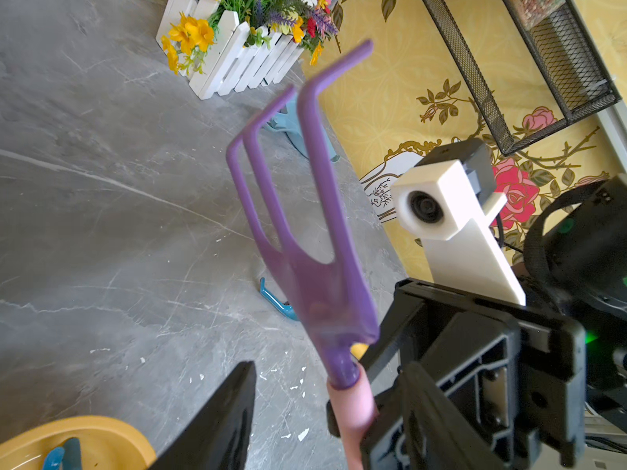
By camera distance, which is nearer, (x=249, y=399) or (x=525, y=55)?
(x=249, y=399)

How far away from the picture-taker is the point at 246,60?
1.175 ft

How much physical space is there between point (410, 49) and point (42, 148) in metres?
0.592

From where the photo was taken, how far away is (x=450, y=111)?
0.514m

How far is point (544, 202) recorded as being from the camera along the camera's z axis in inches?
18.71

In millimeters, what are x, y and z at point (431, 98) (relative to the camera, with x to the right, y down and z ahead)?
(244, -265, 525)

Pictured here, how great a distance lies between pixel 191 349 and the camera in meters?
0.256

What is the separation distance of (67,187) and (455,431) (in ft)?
1.024

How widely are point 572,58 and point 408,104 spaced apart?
260 millimetres

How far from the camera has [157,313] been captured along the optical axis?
9.74 inches

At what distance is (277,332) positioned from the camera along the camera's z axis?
0.322 meters

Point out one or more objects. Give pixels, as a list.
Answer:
- handle (352, 407)

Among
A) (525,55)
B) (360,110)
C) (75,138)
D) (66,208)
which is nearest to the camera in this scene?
(66,208)

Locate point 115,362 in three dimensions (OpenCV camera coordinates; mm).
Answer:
(-157, 94, 218)

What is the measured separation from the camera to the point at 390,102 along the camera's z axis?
0.570 metres

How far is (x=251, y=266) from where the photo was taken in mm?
330

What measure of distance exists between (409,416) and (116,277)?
0.253m

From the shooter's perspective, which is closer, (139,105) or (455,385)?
(455,385)
